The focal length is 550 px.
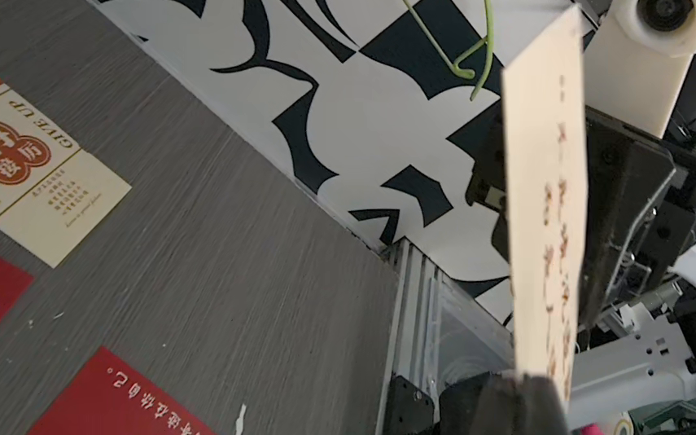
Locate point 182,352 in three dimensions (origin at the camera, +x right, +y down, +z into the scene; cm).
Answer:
(-13.1, 10.2, 56.5)

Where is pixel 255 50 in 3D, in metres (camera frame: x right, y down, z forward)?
(-0.116, -0.207, 0.754)

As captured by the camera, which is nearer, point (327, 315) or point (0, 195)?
point (0, 195)

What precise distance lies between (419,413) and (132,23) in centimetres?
57.5

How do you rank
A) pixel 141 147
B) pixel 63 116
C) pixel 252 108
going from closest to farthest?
pixel 63 116, pixel 141 147, pixel 252 108

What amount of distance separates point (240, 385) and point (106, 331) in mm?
126

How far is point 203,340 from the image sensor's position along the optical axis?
1.913ft

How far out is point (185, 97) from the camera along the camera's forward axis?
2.327 feet

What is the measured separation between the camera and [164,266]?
58.9 centimetres

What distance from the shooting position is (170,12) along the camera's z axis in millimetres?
740

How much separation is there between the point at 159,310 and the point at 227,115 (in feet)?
1.067

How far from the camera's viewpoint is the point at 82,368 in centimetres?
50.4

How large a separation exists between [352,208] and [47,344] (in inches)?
17.95

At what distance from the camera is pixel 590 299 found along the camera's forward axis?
0.648ft

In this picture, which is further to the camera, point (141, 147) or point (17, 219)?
point (141, 147)

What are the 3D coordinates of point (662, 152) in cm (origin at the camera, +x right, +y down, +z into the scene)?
(12.2, -2.1, 19.1)

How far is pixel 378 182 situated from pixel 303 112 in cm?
15.0

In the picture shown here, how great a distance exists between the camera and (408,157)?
0.813m

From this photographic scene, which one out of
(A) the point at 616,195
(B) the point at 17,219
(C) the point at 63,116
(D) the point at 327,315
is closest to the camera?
(A) the point at 616,195

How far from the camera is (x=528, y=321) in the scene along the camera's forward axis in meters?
0.111

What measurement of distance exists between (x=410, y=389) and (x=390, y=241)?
247 mm

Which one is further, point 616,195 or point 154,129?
point 154,129

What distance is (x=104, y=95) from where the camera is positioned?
628mm
